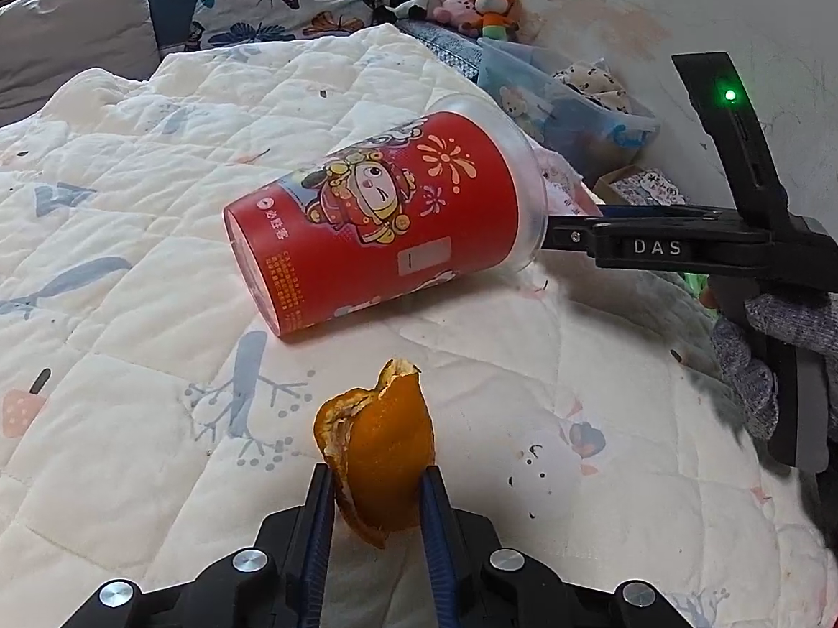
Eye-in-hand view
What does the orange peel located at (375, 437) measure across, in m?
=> 0.030 m.
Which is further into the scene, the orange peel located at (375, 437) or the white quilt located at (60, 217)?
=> The white quilt.
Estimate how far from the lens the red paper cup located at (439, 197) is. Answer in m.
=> 0.154 m.
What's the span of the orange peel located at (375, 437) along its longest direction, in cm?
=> 4.4 cm.
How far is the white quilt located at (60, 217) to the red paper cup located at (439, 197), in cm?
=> 22.5 cm.
